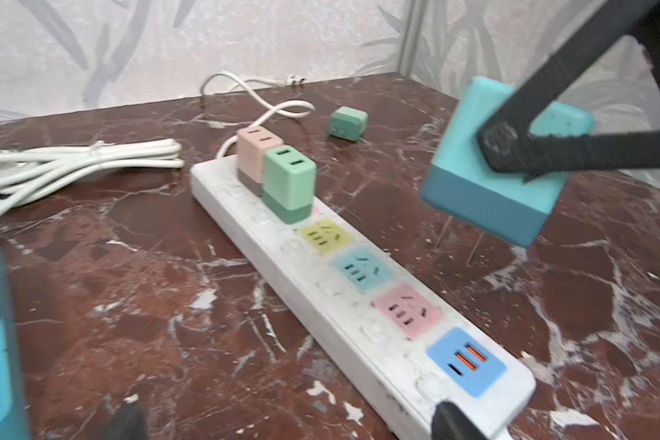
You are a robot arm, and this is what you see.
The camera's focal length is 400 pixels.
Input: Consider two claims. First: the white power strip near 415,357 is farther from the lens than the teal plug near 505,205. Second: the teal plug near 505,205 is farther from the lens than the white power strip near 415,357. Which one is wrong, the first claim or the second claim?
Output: the second claim
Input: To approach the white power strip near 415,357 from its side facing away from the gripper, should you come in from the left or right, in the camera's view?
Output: right
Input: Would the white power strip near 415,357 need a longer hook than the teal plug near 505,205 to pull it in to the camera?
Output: yes
